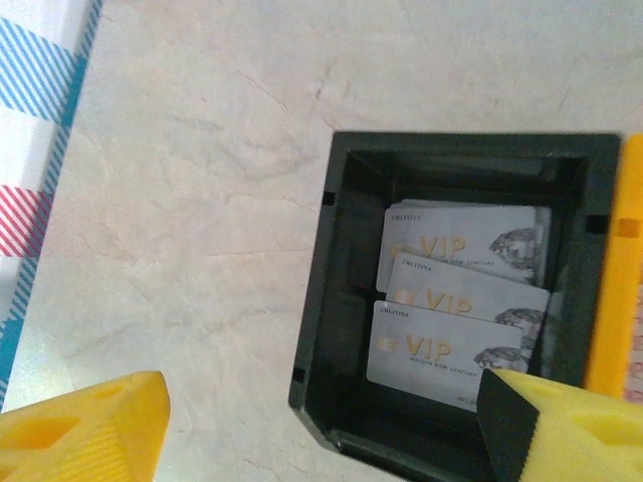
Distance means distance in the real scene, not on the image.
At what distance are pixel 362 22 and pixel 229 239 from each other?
0.638ft

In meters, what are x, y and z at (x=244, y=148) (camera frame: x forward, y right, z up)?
(0.328, -0.060, 0.078)

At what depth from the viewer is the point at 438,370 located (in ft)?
0.771

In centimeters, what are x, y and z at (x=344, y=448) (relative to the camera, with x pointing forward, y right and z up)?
(21.9, 1.5, -11.5)

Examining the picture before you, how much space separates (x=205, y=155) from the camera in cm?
34.8

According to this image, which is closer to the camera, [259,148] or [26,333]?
[259,148]

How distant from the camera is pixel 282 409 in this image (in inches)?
11.43

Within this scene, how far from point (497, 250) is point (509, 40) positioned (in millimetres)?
129

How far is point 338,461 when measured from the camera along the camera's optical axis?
0.874ft

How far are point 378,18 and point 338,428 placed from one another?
0.273 m

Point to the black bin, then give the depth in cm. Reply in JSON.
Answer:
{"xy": [342, 302], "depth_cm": 21.5}

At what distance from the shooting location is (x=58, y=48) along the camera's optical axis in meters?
0.459

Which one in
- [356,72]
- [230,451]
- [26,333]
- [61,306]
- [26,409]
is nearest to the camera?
[26,409]

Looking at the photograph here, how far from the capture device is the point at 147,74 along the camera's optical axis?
395mm

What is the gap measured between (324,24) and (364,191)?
6.35 inches

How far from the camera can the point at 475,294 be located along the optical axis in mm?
226

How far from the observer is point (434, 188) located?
0.240 m

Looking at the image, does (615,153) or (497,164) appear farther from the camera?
(497,164)
